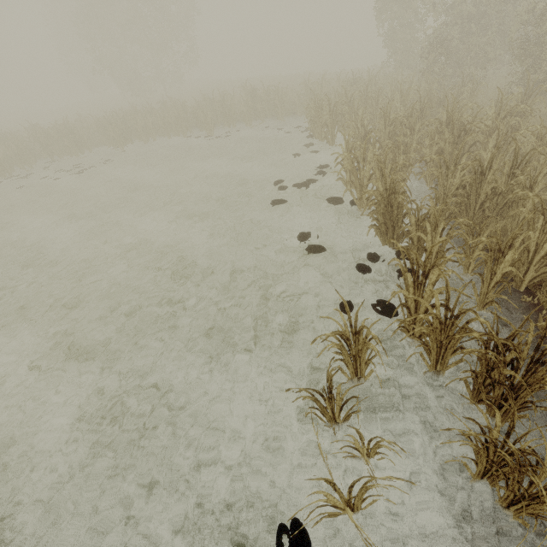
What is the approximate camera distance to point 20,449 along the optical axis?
14.5ft

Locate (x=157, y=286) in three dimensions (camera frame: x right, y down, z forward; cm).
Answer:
(-295, 34, 696)

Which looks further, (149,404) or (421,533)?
(149,404)

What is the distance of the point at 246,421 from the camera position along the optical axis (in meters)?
4.18

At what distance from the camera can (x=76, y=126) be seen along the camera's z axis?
1798 centimetres

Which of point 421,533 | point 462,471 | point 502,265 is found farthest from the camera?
point 502,265

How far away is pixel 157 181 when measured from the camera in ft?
41.2

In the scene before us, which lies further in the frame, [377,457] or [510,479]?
[377,457]

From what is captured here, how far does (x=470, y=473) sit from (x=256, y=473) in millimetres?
2491

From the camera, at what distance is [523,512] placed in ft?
7.78

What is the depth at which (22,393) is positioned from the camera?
5.20m

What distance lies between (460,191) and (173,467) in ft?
23.3

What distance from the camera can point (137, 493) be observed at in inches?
146

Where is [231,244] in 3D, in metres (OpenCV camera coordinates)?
(-1.22, -0.85, 7.88)

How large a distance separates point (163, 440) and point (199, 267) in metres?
4.12

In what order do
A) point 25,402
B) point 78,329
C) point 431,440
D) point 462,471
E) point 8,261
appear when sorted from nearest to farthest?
point 462,471, point 431,440, point 25,402, point 78,329, point 8,261

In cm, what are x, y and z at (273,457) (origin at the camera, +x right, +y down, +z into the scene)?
(-1, 253, 375)

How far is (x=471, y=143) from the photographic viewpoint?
274 inches

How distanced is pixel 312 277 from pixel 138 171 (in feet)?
40.0

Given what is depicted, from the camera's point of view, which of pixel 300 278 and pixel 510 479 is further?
pixel 300 278

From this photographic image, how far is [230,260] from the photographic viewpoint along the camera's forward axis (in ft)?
24.0

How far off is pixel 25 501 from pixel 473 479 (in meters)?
5.83

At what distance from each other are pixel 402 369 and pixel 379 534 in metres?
2.01
